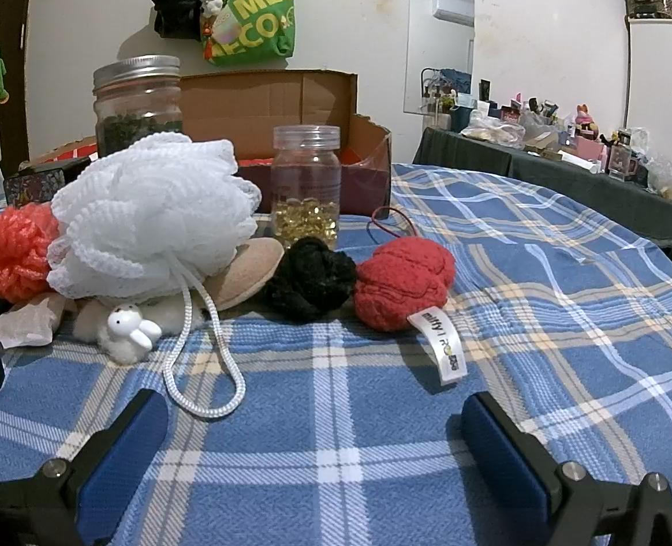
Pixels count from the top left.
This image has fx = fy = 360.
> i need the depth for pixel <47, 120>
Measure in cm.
around 111.5 cm
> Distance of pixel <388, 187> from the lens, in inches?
around 10.9 in
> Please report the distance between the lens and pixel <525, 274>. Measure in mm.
around 198 mm
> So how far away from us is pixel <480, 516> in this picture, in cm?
around 7.4 cm
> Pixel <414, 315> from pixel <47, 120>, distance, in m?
around 1.820 m
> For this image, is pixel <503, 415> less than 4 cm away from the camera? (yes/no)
no
